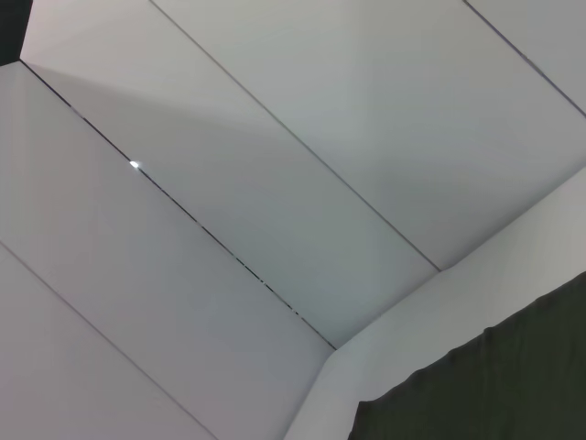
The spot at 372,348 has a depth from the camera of 114.5 cm.
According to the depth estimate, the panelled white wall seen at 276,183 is 125.2 cm from the camera.
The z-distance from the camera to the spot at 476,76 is 94.3 cm.
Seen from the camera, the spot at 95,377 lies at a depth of 108.2 cm.
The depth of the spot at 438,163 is 104.8 cm.
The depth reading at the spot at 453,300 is 95.6 cm.
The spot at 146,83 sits 128.5 cm from the camera.
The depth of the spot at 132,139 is 139.9 cm.
